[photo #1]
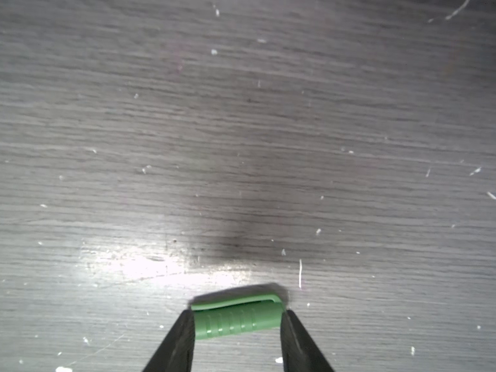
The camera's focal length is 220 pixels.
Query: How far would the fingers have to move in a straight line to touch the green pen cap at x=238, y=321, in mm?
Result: 28
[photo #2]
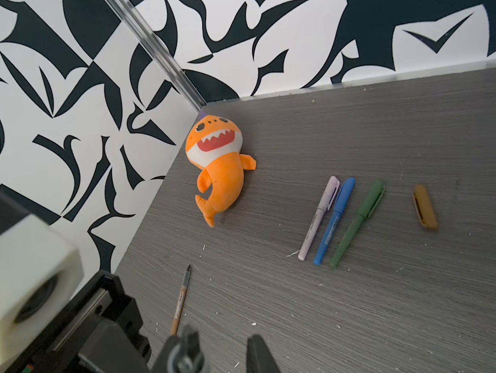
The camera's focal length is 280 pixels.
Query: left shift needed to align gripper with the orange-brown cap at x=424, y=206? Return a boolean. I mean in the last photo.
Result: false
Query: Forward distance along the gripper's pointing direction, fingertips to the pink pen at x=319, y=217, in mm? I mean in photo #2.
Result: 305
